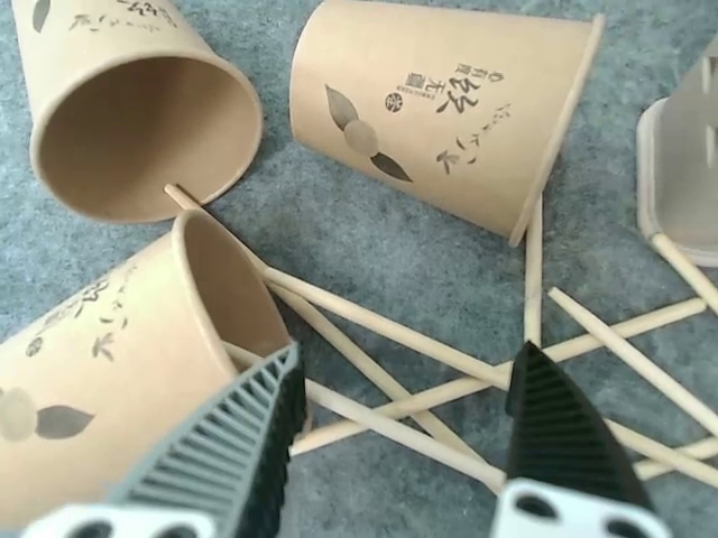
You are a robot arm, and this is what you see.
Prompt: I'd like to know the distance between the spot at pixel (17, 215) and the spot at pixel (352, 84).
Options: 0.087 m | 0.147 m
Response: 0.147 m

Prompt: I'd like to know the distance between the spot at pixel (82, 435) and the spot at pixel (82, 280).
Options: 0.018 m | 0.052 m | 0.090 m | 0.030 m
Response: 0.090 m

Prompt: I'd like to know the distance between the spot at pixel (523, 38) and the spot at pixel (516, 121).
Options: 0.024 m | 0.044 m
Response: 0.024 m

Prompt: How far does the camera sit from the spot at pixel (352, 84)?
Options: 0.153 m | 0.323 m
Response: 0.153 m

